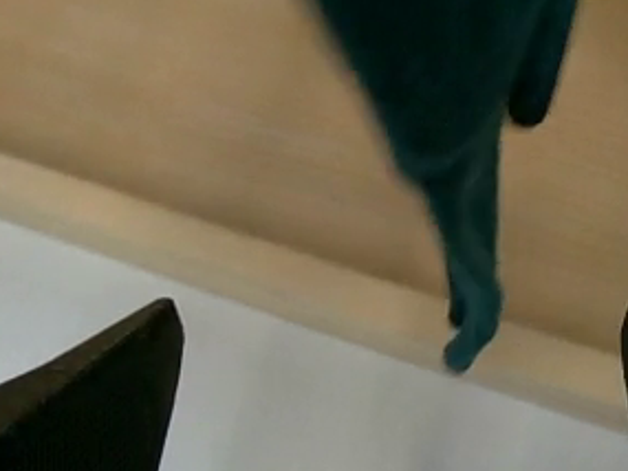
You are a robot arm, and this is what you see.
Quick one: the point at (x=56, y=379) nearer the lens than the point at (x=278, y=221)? Yes
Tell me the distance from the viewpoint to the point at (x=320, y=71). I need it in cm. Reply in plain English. Somewhere near 38.3 cm.
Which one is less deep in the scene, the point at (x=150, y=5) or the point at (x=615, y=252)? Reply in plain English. Pretty sure it's the point at (x=615, y=252).
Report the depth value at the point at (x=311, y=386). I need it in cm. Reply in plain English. I'd estimate 34.2 cm.
